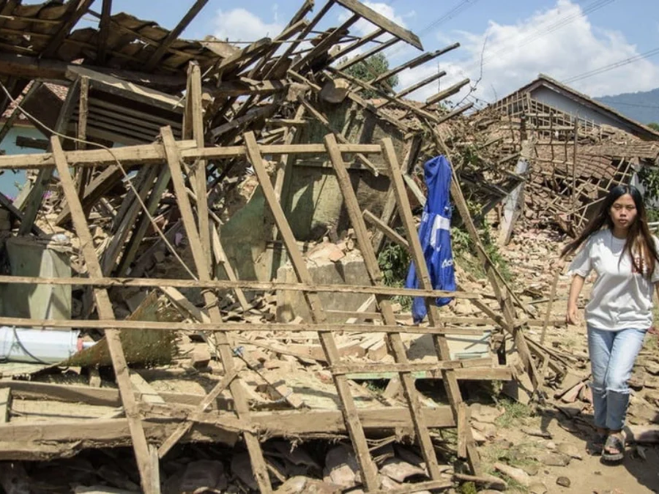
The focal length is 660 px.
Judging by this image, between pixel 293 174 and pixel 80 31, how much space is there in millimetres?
4308

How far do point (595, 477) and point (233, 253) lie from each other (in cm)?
598

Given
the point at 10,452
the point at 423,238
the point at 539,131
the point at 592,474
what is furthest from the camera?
the point at 539,131

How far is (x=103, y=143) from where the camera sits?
8594mm

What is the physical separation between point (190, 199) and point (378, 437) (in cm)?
425

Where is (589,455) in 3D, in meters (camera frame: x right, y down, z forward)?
(2.04, 1.64, 5.15)

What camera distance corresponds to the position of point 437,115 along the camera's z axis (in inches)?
505

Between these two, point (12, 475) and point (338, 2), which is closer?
point (12, 475)

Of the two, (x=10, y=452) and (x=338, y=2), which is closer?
(x=10, y=452)

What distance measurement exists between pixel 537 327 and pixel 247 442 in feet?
19.8

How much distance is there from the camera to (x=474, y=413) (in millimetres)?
5994

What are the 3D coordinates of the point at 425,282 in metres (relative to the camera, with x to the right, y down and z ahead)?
(0.68, 0.25, 4.68)

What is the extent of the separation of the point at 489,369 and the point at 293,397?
207 centimetres

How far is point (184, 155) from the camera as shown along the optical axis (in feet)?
14.0

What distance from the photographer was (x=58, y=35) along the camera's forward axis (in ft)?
20.4

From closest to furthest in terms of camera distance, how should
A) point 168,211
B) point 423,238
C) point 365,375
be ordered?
point 365,375, point 423,238, point 168,211

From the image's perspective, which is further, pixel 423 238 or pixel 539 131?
pixel 539 131

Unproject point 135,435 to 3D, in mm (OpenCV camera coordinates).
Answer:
(-1087, 1058, 3763)

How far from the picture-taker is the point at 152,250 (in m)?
8.83

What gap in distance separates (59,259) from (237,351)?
2.75 metres

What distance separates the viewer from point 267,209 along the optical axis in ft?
31.3

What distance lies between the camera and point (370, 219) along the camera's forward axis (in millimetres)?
5974

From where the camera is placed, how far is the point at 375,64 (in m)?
31.3
